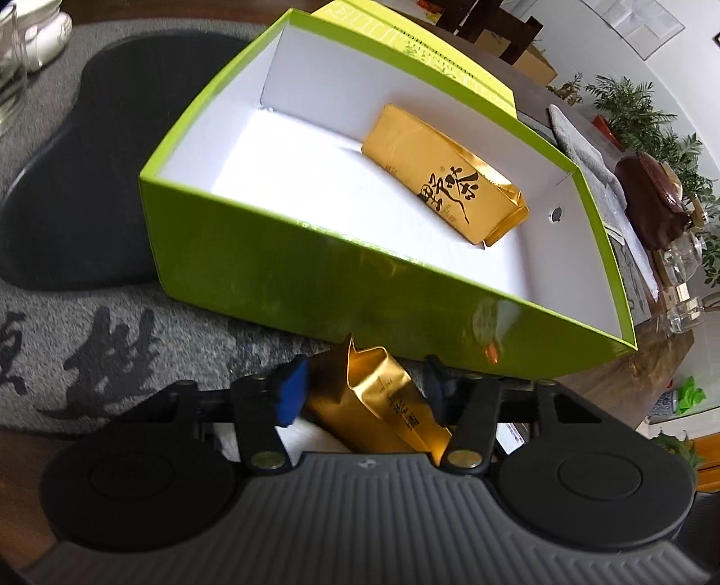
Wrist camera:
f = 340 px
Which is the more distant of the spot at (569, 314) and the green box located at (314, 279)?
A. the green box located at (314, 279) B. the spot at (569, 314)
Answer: B
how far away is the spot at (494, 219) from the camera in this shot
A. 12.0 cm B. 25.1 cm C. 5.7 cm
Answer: B
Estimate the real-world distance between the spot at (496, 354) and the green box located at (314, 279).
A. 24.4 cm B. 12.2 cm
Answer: B
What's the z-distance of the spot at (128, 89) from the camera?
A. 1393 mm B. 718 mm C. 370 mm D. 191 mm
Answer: D
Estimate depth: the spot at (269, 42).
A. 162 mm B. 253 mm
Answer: A
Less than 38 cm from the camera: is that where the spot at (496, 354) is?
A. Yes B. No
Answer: A
